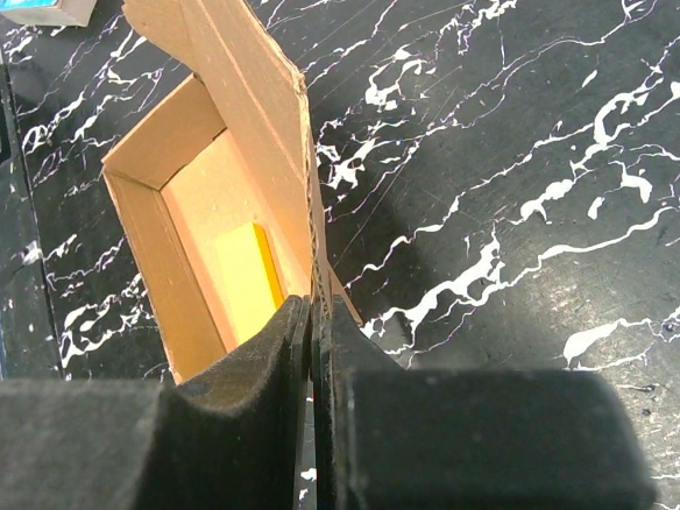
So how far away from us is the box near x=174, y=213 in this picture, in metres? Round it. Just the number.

0.34

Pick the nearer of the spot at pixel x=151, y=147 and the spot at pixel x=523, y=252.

spot at pixel x=523, y=252

